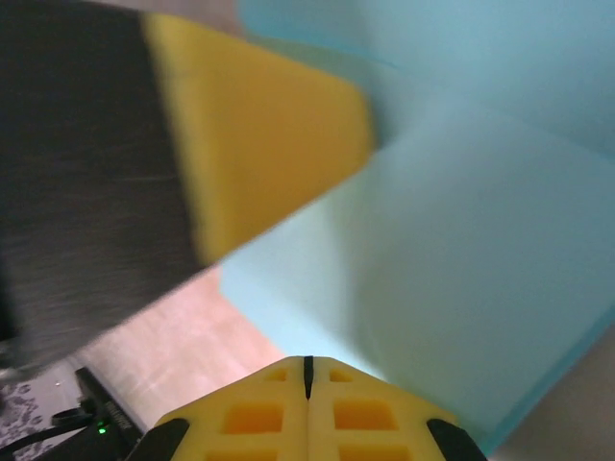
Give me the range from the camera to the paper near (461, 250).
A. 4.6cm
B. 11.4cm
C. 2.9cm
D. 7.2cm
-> D. 7.2cm
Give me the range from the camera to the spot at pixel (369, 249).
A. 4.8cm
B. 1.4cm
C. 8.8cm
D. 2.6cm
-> C. 8.8cm
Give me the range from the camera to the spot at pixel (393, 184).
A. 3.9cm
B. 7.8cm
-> B. 7.8cm
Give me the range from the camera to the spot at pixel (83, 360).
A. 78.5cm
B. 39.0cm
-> B. 39.0cm
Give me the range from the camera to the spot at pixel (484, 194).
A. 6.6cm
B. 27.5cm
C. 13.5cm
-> A. 6.6cm
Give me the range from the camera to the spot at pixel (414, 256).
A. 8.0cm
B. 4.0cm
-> A. 8.0cm
